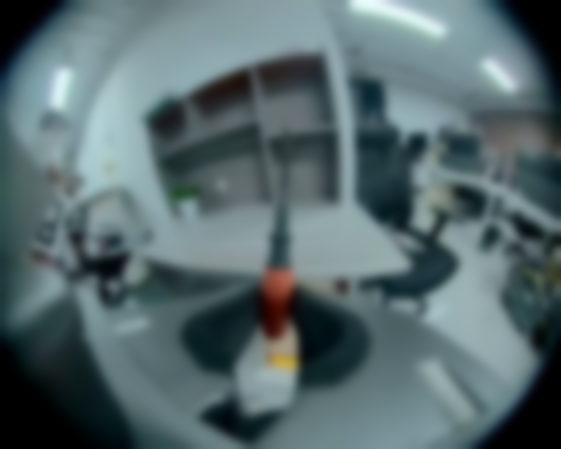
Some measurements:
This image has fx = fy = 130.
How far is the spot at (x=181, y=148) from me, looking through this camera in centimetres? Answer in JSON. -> {"result_cm": 48.4}
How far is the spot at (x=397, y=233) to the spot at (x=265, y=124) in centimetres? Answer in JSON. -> {"result_cm": 87.3}
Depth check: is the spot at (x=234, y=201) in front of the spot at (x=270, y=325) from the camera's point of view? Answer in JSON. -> {"result": false}
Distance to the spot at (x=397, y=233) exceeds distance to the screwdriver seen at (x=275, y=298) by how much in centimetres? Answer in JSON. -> {"result_cm": 52.8}
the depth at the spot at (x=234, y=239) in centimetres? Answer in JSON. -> {"result_cm": 35.9}
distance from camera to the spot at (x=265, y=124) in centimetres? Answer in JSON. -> {"result_cm": 41.2}
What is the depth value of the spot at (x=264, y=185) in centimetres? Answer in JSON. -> {"result_cm": 62.1}
